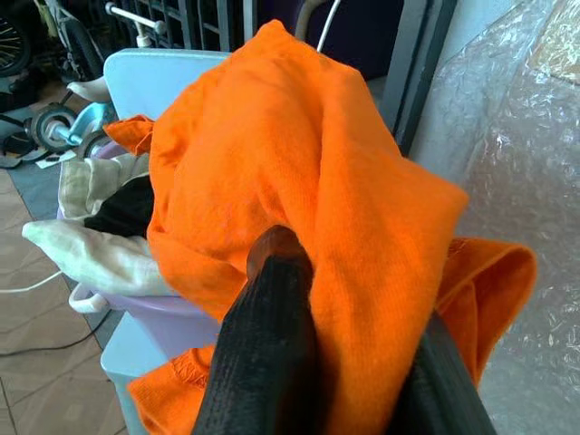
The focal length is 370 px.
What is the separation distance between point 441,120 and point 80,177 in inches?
28.53

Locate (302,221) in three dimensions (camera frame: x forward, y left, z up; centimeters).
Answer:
(7.2, -0.2, -0.2)

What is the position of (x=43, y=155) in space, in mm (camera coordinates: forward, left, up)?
(1363, 916, 212)

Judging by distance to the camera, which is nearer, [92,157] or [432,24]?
[92,157]

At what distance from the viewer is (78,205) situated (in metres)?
0.346

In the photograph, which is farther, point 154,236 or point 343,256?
point 154,236

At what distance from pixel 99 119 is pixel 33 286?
61.8 cm

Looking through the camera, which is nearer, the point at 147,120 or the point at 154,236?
the point at 154,236

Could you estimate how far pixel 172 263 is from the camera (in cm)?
12.1

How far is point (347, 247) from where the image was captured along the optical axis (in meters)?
0.061

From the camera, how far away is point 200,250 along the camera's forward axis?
4.29 inches

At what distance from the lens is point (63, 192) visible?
13.65 inches

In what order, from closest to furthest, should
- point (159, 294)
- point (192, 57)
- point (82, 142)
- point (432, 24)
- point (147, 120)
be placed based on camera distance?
point (159, 294), point (147, 120), point (192, 57), point (432, 24), point (82, 142)

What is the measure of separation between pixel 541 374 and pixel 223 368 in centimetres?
19.1

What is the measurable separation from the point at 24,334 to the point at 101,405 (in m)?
0.285

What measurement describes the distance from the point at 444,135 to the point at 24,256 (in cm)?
117.2

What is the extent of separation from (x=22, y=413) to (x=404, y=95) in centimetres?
108.4

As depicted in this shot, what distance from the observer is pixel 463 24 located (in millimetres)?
689

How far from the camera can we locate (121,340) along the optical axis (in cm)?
59.0

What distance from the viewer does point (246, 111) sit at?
104 millimetres

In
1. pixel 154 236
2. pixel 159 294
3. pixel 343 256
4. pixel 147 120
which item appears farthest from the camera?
pixel 147 120

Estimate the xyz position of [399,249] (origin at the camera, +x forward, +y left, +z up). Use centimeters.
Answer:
(6.0, -1.8, -0.6)

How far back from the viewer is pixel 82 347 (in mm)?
893
